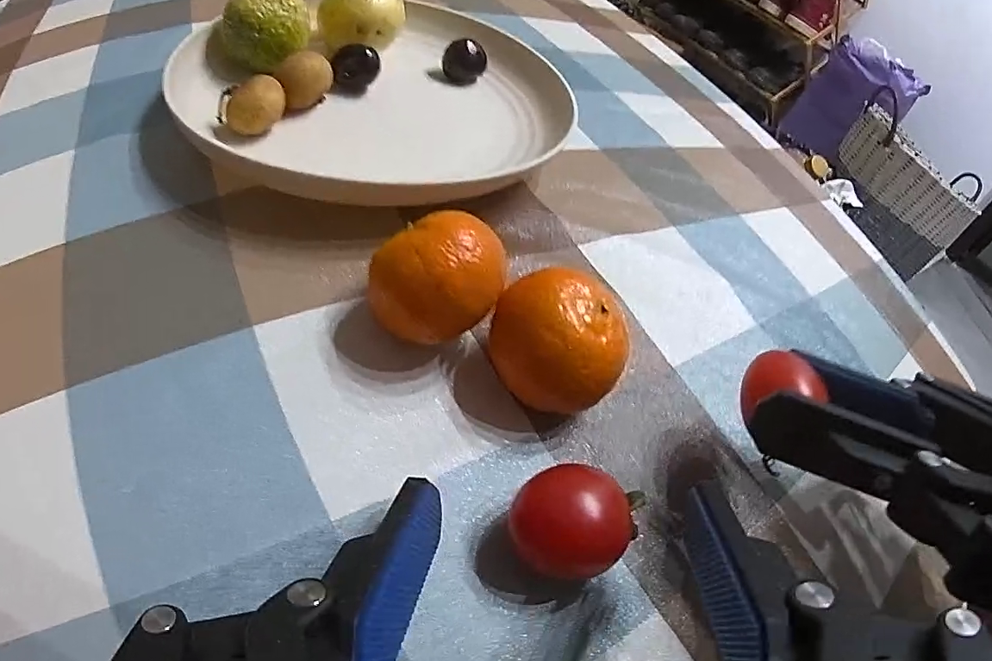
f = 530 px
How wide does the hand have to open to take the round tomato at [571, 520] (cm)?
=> Around 3.6 centimetres
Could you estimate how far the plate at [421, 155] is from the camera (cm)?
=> Around 24.5 centimetres
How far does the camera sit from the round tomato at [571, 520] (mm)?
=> Around 136 millimetres
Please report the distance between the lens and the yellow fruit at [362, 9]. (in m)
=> Around 0.244 metres
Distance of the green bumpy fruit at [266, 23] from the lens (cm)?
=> Around 20.7 centimetres
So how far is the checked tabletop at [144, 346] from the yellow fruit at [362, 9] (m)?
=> Around 0.223 metres
